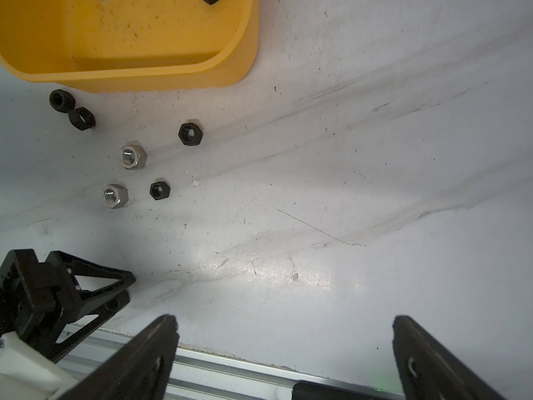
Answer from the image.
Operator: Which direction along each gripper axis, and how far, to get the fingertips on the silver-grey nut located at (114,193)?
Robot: Go 20.3 cm left, 2.3 cm down and 17.4 cm forward.
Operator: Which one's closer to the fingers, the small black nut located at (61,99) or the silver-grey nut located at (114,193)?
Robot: The closer one is the silver-grey nut.
